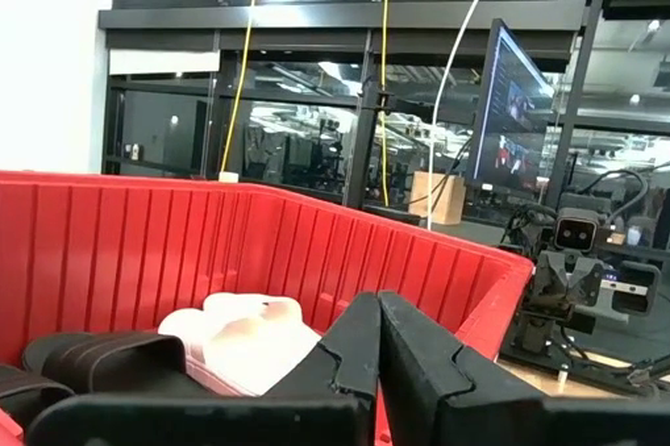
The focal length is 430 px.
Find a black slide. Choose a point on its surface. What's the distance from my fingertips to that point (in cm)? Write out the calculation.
Where the fingertips would meet: at (375, 315), depth ~ 11.0 cm
Black slide: at (123, 362), depth ~ 37.6 cm
Ahead = object depth - fingertip depth = 37.6 - 11.0 = 26.6 cm
Right of the fingertips ~ -19.9 cm
Down from the fingertips ~ 8.9 cm
Distance = sqrt(ahead**2 + right**2 + down**2) = sqrt(26.6**2 + (-19.9)**2 + 8.9**2) = 34.4 cm
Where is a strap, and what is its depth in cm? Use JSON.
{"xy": [73, 362], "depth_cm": 37.2}
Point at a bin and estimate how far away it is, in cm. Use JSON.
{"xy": [51, 251], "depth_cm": 42.8}
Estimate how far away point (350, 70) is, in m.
3.844
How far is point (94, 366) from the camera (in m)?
0.355
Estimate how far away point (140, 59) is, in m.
4.914
